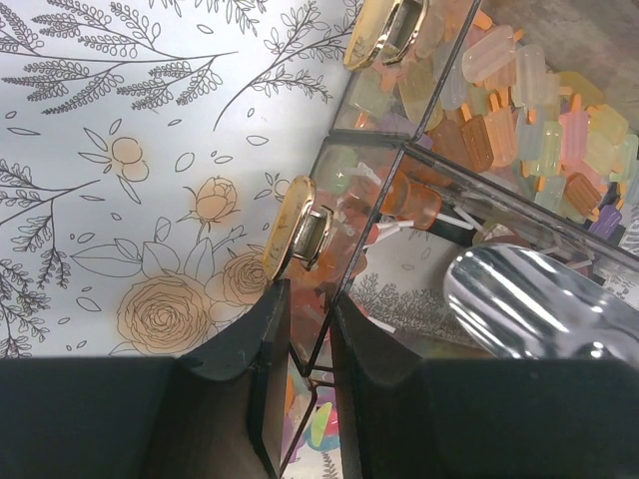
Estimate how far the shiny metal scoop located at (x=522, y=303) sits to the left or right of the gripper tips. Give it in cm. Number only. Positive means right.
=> 10.0
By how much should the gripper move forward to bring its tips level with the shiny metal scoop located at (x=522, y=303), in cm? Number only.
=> 1.4
